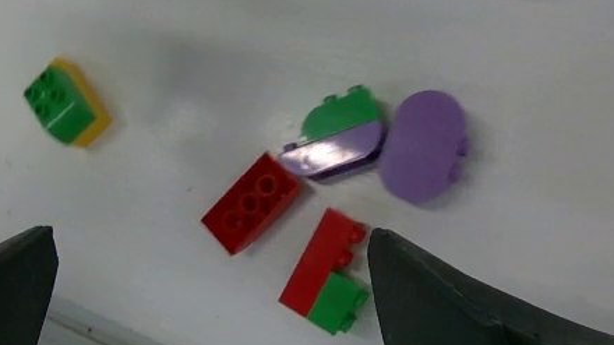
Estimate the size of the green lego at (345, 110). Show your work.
Actual size ≈ 4.3 cm
Edges: (304, 124), (375, 100)
Apparent size = √((375 − 304)² + (124 − 100)²) = 75 px
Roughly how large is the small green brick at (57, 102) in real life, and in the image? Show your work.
Actual size ≈ 5.0 cm
Edges: (37, 77), (81, 133)
Apparent size = √((81 − 37)² + (133 − 77)²) = 71 px
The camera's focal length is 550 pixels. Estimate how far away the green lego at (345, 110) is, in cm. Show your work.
Distance from the camera = focal length × actual size / apparent size = 550 × 4.3 / 75 = 31.5 cm
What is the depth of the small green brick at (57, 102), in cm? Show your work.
Distance from the camera = focal length × actual size / apparent size = 550 × 5.0 / 71 = 38.7 cm
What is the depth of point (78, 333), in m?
0.409
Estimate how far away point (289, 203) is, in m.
0.346
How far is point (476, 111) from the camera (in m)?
0.320
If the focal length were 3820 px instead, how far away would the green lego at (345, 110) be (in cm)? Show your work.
Distance from the camera = focal length × actual size / apparent size = 3820 × 4.3 / 75 = 219.0 cm
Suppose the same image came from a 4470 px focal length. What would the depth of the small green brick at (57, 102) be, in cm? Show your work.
Distance from the camera = focal length × actual size / apparent size = 4470 × 5.0 / 71 = 314.8 cm
